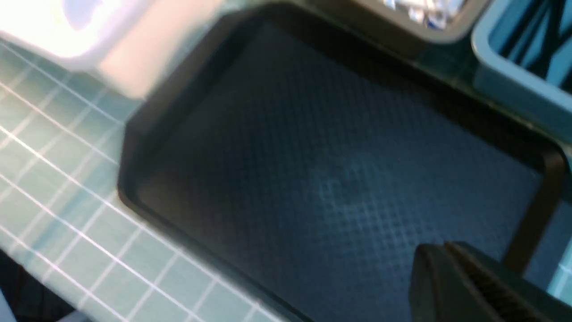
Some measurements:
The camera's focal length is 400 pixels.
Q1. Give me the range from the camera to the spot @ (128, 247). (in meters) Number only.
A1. 0.413

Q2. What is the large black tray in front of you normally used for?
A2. It is normally used for holding or carrying things.

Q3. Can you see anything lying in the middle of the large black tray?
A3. No, it looks empty

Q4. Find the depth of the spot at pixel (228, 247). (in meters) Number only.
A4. 0.409

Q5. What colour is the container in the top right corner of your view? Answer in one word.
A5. Blue

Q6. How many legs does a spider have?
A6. Eight legs

